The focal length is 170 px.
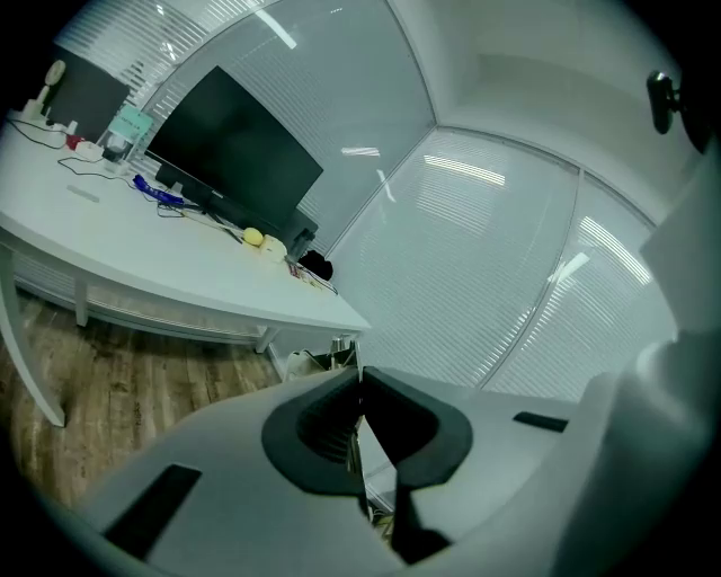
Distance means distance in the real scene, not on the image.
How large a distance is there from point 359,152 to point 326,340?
1202 millimetres

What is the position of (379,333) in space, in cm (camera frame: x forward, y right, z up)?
(86.7, 10.4, -24.7)

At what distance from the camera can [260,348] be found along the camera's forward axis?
1148mm

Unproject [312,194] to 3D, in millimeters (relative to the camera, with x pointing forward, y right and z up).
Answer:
(874, -261, 515)

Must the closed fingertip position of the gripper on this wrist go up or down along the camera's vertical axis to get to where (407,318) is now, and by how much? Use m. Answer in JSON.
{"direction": "down", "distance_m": 0.110}

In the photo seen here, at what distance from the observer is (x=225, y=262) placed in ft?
1.272

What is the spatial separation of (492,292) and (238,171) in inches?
45.67

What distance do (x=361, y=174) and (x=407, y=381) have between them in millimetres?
1200

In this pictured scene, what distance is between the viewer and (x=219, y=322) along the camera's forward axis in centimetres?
100.1

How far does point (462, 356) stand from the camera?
2.167ft

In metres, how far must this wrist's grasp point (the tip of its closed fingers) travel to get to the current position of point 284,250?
0.680

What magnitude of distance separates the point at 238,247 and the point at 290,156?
0.415m

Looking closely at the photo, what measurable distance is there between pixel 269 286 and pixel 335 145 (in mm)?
846

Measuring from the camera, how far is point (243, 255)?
511 millimetres

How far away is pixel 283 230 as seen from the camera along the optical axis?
82.6 cm

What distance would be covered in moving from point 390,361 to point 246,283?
716mm

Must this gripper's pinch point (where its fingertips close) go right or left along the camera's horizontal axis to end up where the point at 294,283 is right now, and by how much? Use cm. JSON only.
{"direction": "left", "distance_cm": 25.9}

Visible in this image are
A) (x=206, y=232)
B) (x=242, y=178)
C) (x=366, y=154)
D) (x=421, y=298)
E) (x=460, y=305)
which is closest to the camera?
(x=206, y=232)

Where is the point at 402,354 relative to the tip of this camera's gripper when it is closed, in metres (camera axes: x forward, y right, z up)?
(0.674, 0.205, -0.282)

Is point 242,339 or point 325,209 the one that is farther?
point 242,339

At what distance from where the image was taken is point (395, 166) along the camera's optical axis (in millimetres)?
1125

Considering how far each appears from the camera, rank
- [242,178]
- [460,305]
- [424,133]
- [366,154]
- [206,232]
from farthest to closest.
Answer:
[424,133] > [366,154] > [460,305] > [242,178] > [206,232]

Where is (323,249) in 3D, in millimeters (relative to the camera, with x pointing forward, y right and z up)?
(1140, -241, 248)

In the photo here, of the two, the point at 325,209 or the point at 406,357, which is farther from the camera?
the point at 325,209

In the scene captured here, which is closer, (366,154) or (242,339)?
(366,154)

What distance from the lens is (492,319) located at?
25.24 inches

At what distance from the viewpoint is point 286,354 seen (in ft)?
3.784
